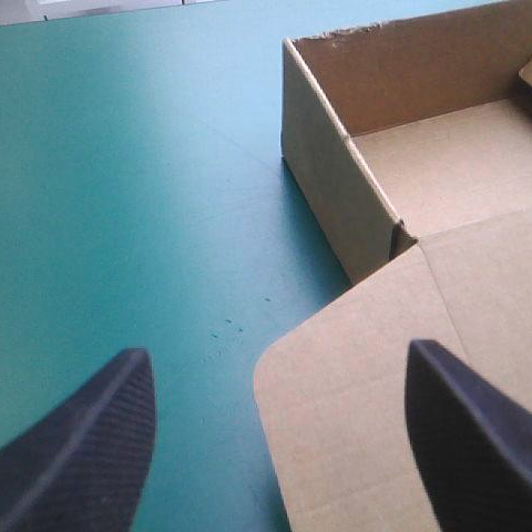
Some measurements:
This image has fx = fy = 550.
Operator question: is the box at <508, 238> to the gripper's left in this view? True or false?

False

How far in front of the end effector tip, along its axis, is the box at <508, 238>, in centimetres? Reply in plain English.

I'd say 14.0 centimeters.

